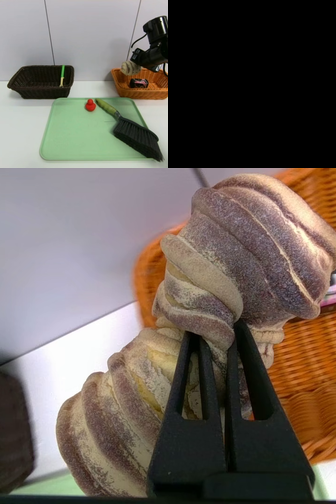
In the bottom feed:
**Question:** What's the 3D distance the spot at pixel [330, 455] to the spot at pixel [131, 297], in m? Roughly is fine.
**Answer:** 0.26 meters

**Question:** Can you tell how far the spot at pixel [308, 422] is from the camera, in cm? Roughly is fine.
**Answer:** 20 centimeters

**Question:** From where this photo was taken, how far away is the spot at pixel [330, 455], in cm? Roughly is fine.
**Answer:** 18 centimeters

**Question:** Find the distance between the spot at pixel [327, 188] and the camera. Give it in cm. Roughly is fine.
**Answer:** 22 centimeters

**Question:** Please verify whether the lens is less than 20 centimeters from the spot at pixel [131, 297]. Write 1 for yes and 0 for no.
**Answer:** 0

